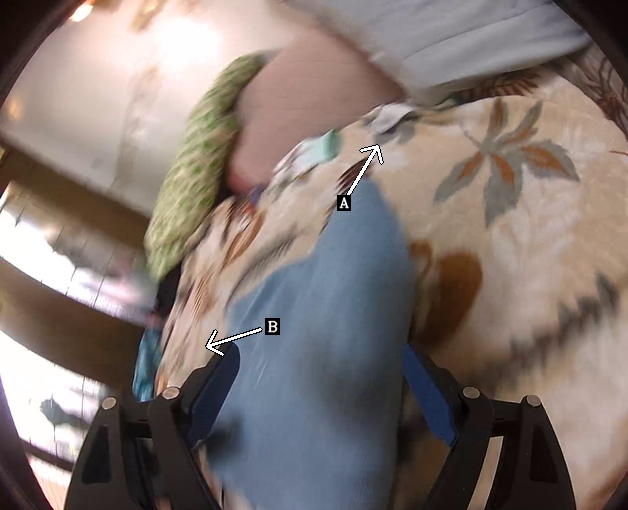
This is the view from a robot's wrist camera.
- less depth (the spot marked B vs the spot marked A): The spot marked A
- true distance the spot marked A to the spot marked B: 0.48 m
